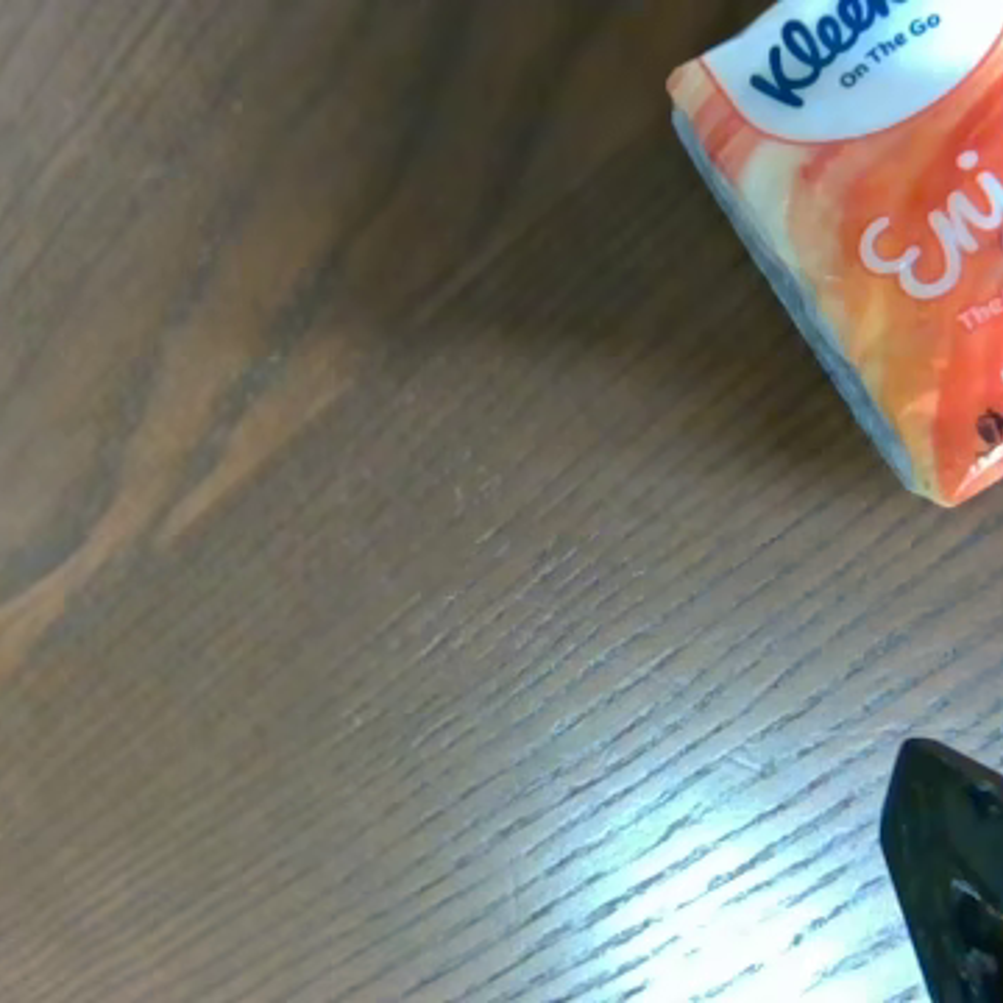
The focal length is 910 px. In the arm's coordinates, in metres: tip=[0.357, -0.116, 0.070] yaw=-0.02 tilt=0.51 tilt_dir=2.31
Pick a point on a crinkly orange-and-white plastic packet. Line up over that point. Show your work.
Crinkly orange-and-white plastic packet: at (998, 171)
Going straight down, the gripper lands at: (570, 655)
Error right in the picture: about 0.060 m
Error up in the picture: about 0.074 m
Picture right, in the arm's axes = (cos(yaw), sin(yaw)) = (cos(-0.02), sin(-0.02)) = (1.000, -0.020)
Picture up, in the arm's axes = (-sin(yaw), cos(yaw)) = (0.020, 1.000)
Move = error right * picture right + error up * picture up = 0.060 * (1.000, -0.020) + 0.074 * (0.020, 1.000) = (0.061, 0.073) m
Goal = tip + move = (0.357, -0.116) + (0.061, 0.073) = (0.418, -0.043) m
Distance to move = sqrt(0.061^2 + 0.073^2) = 0.095 m
Lined up to begin with (within 0.02 m)? 0.095 >= 0.02, so no
